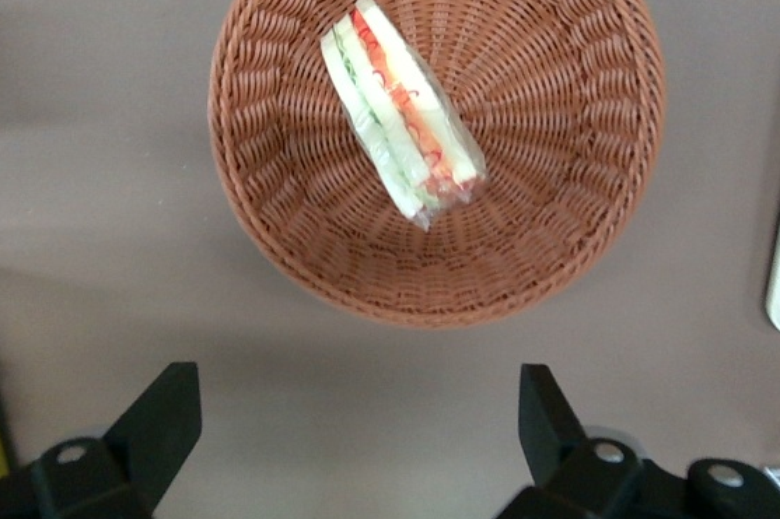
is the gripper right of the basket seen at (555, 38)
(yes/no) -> no
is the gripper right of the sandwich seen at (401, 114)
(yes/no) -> no
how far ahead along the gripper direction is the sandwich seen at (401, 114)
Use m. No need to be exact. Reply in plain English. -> Along the gripper's pointing direction, the sandwich seen at (401, 114) lies ahead of the fingertips by 0.15 m.
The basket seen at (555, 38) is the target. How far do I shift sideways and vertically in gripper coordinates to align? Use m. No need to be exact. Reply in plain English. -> In the tool frame, pointing the fingers straight at the basket seen at (555, 38) calls for a shift of 0.12 m right and 0.12 m up.
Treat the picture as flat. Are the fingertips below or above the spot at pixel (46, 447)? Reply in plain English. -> In the picture, the fingertips are above the spot at pixel (46, 447).
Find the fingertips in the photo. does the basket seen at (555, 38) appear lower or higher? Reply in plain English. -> The basket seen at (555, 38) is higher in the photo.
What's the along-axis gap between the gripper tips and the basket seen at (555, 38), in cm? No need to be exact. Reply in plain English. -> Measured along the approach axis, the fingertips are short of the basket seen at (555, 38) by 23 cm.
